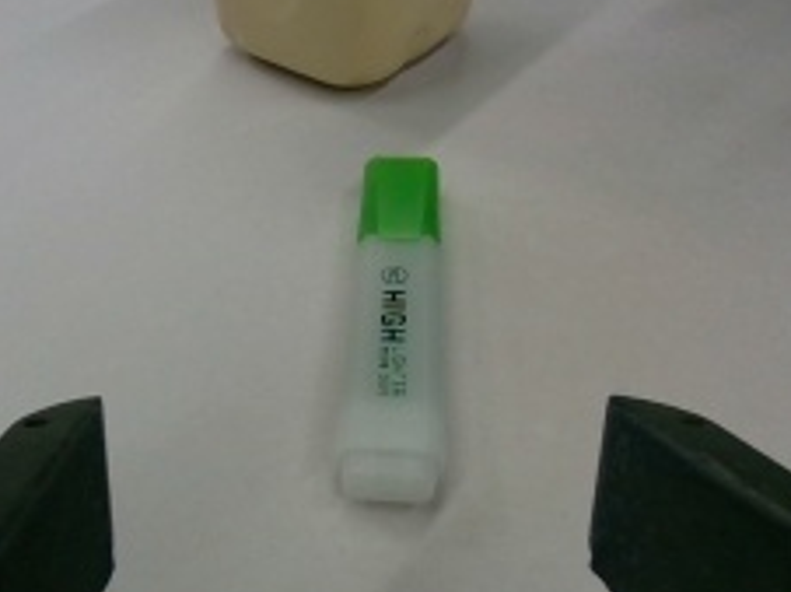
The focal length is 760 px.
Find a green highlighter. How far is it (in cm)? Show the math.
Pixel: (397, 331)
Opposite edges: (355, 331), (442, 331)
Apparent span = 442 - 355 = 87 px
Actual span ≈ 2.3 cm
Depth = focal length × actual span / apparent span = 760 × 2.3 / 87 = 20.1 cm
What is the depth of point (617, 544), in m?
0.09
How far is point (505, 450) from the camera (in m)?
0.19
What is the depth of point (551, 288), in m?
0.23
